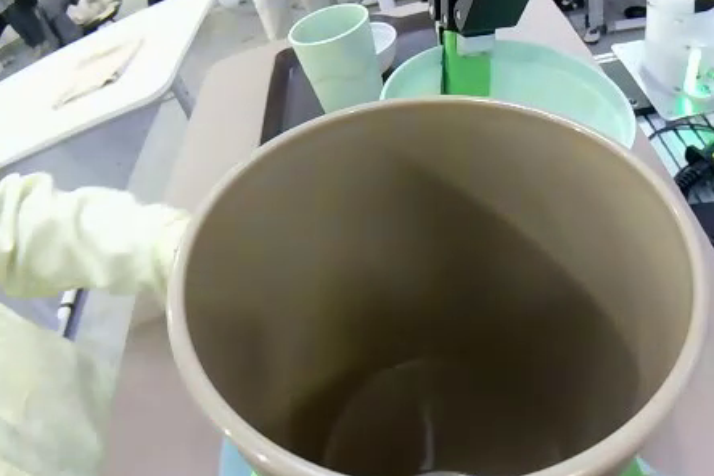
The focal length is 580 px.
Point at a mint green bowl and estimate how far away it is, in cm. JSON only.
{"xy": [537, 77], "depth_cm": 71.4}
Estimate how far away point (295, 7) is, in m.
2.638
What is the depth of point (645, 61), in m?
0.889
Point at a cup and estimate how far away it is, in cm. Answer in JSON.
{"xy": [333, 45], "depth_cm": 55.5}
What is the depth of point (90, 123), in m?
1.019
